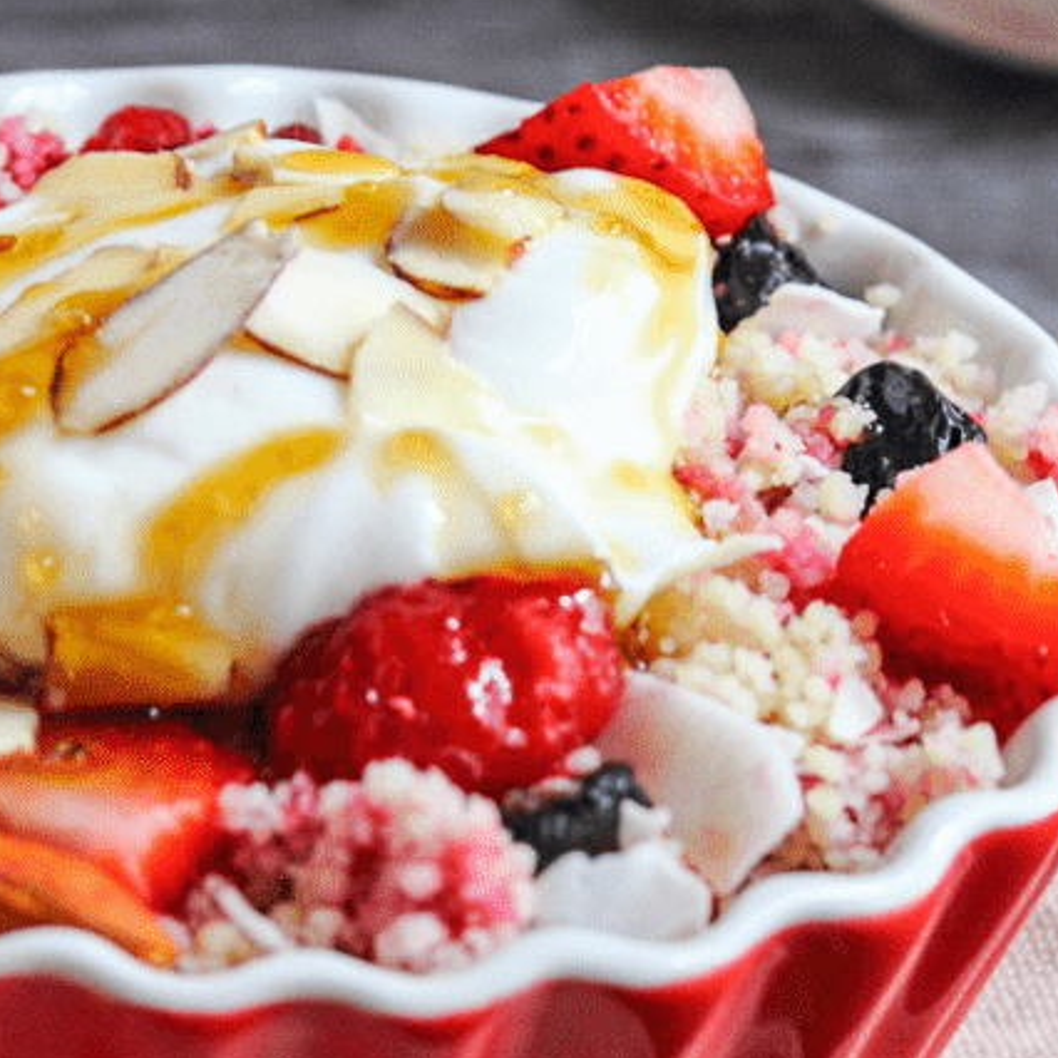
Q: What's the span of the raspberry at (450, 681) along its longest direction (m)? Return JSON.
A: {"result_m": 0.024}
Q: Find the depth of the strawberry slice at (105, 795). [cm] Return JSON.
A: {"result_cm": 30.0}
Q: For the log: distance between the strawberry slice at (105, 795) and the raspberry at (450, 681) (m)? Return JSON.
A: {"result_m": 0.024}
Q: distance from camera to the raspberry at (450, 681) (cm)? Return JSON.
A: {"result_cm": 30.2}
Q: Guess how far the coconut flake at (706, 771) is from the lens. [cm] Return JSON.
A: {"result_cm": 30.5}
